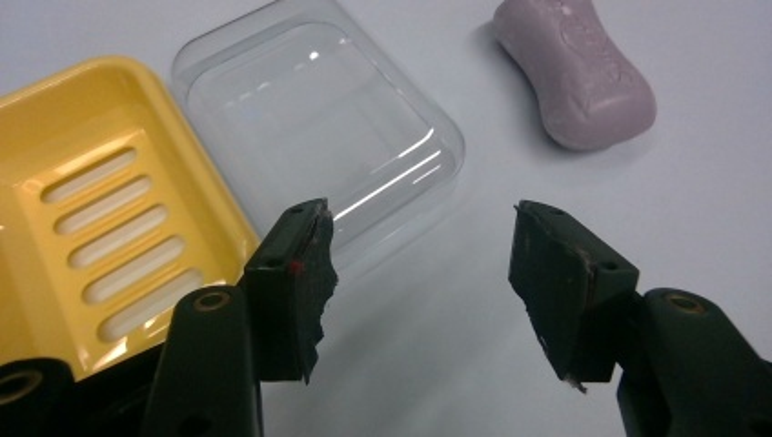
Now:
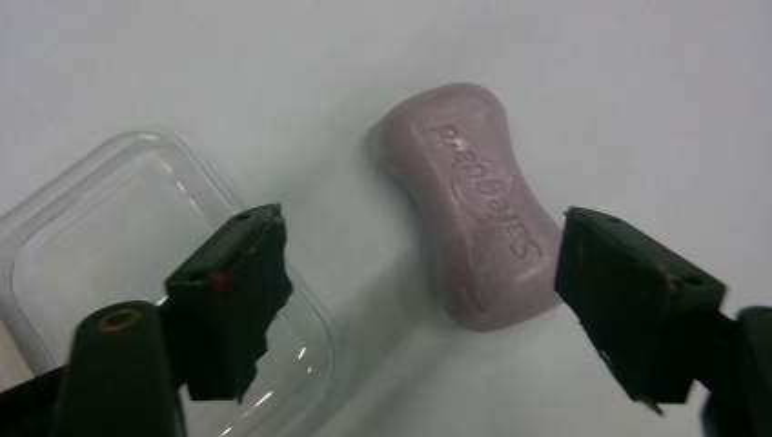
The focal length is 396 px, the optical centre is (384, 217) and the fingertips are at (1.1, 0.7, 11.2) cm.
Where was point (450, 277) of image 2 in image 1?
[558, 98]
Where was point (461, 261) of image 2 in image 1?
[570, 82]
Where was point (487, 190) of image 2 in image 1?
[588, 38]
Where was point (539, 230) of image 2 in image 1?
[628, 65]
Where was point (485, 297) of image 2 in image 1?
[590, 104]
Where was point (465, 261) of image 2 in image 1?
[573, 81]
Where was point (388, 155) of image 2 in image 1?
[505, 25]
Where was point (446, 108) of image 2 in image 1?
out of view
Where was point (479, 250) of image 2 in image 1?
[585, 74]
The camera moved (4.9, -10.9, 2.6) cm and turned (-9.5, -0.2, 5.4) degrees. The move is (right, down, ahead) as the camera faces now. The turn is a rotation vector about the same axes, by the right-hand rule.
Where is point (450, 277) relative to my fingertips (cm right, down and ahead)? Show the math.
In image 1: (558, 98)
Lens distortion: small
Without the rotation = (558, 98) rotated by (9.5, 0.2, -5.4) degrees = (556, 4)
Shift in y = 4 - 277 = -273 px
Pixels from centre = 4 - 217 = -213 px
Depth = (focal length × move down - pixels from centre × move ahead) / shift = (396 × (-10.9) - (-213) × 2.6) / (-273) = (-4316.4 - (-553.8)) / (-273) = -3762.6 / (-273) = 13.8 cm
Right of the camera = (x - centre x) × depth / focal length = (450 - 384) × 13.8 / 396 = 2.3 cm
Down from the camera = (y - centre y) × depth / focal length = (277 - 217) × 13.8 / 396 = 2.1 cm
Offset = (right, down, depth) - fingertips = (2.3, 2.1, 13.8) - (1.1, 0.7, 11.2) = (1.2, 1.4, 2.6) cm
Is that point where the fingertips would close? no
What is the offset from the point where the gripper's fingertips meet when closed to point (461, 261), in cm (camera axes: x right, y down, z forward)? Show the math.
In image 1: (570, 82)
Lens distortion: small
Without the rotation = (570, 82) rotated by (9.5, 0.2, -5.4) degrees = (569, -16)
Shift in y = -16 - 261 = -277 px
Pixels from centre = -16 - 217 = -233 px
Depth = (focal length × move down - pixels from centre × move ahead) / shift = (396 × (-10.9) - (-233) × 2.6) / (-277) = (-4316.4 - (-605.8)) / (-277) = -3710.6 / (-277) = 13.4 cm
Right of the camera = (x - centre x) × depth / focal length = (461 - 384) × 13.4 / 396 = 2.6 cm
Down from the camera = (y - centre y) × depth / focal length = (261 - 217) × 13.4 / 396 = 1.5 cm
Offset = (right, down, depth) - fingertips = (2.6, 1.5, 13.4) - (1.1, 0.7, 11.2) = (1.5, 0.8, 2.2) cm
Is that point where the fingertips would close? no
